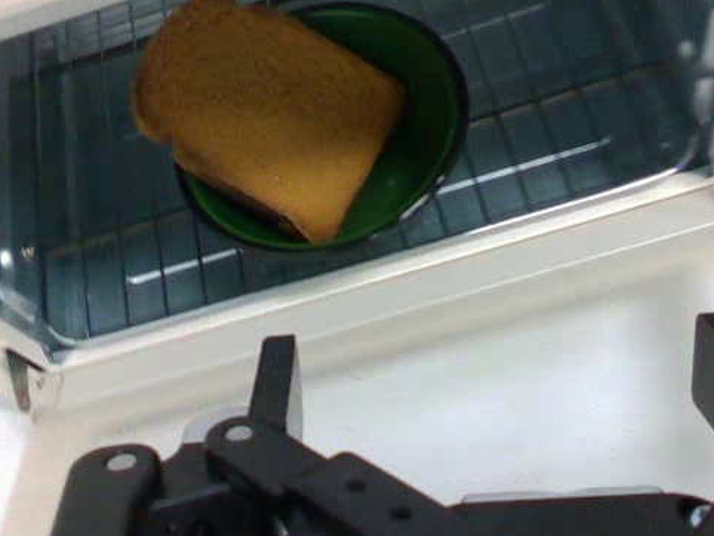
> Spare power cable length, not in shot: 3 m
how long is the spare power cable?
The spare power cable is 3 m long.
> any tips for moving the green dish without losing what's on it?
Keep it level, move slowly
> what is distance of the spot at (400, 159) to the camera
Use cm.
52 centimetres
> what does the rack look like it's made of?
It looks like thin metal wire.
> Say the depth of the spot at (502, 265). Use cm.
50 centimetres
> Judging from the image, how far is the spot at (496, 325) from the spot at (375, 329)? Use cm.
7 centimetres
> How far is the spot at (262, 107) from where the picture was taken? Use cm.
50 centimetres
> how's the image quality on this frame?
It's a bit soft and grainy, with the white surface at the bottom quite bright.
